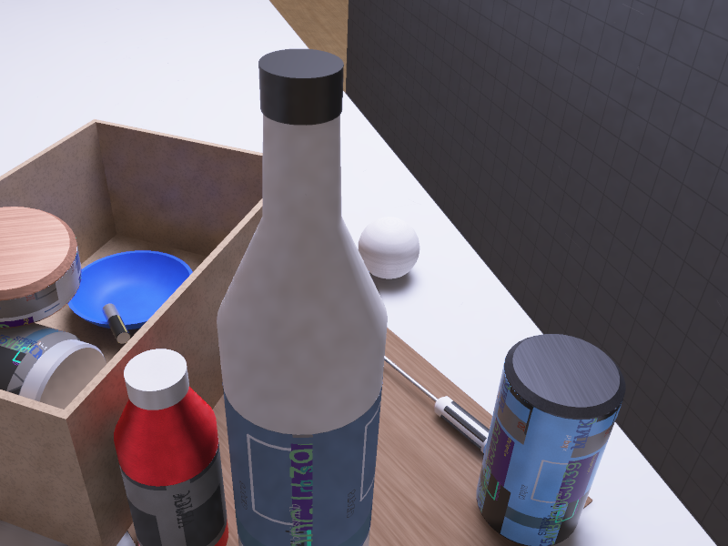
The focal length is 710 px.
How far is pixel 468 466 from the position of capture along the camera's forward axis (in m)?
0.49

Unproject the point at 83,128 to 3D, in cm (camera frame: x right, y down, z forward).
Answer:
(-24.1, -12.4, 61.2)

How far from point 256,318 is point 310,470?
0.08 meters

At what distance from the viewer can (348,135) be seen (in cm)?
90.9

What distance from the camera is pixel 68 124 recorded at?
0.90 m

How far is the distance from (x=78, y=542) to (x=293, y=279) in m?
0.25

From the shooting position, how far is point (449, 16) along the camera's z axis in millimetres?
1299

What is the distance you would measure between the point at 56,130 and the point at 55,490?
60.9cm

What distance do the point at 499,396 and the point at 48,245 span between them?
0.986 feet

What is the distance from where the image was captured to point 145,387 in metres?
0.34

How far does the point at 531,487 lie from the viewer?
1.328 feet

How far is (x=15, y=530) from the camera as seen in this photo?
43.4cm

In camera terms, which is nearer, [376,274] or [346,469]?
[346,469]

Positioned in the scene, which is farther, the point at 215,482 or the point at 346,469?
the point at 215,482

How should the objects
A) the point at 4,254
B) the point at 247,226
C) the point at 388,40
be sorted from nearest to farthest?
the point at 4,254 < the point at 247,226 < the point at 388,40

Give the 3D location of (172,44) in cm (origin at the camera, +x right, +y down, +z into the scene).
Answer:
(-31.1, -37.2, 115.7)

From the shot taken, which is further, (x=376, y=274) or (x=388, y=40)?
(x=388, y=40)

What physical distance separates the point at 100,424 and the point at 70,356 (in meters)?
0.08

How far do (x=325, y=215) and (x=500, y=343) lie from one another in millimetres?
355

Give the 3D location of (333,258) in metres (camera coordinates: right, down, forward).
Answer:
(-0.012, -0.006, 0.283)

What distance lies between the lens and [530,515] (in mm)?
418

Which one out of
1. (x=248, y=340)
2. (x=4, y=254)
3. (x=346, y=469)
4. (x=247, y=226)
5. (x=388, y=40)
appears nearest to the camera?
(x=248, y=340)

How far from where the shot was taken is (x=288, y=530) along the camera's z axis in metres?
0.35
